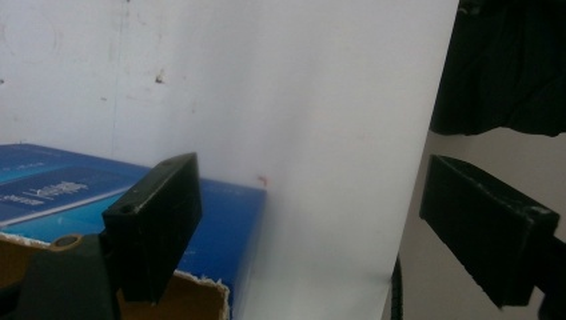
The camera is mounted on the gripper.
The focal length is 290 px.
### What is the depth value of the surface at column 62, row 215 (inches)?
about 5.9 in

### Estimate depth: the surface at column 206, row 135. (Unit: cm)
about 27.7 cm

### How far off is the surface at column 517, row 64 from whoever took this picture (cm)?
about 34.1 cm

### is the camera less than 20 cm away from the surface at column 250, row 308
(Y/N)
N

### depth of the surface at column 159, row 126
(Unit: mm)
about 278 mm

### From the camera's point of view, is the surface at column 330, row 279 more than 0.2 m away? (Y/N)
Y

